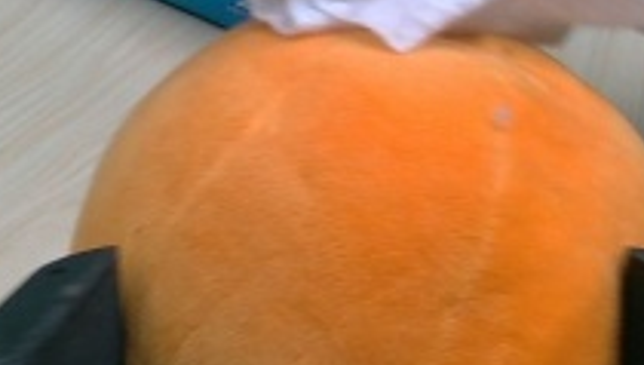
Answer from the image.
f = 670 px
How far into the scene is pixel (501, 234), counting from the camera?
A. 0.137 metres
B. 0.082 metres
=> B
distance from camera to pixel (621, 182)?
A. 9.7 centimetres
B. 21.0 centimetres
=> A
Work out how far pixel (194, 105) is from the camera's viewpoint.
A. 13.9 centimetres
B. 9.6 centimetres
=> B
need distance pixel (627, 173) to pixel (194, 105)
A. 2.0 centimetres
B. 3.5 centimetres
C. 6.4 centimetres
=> C
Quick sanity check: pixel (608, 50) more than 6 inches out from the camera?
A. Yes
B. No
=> A
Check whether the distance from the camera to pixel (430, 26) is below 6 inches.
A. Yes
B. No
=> A
